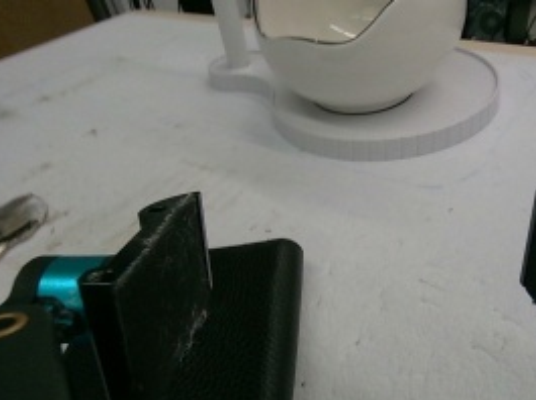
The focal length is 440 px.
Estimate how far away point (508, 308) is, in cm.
18.2
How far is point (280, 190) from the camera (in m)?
0.265
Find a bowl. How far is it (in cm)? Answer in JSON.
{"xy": [354, 53], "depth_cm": 24.2}
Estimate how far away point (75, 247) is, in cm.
24.9
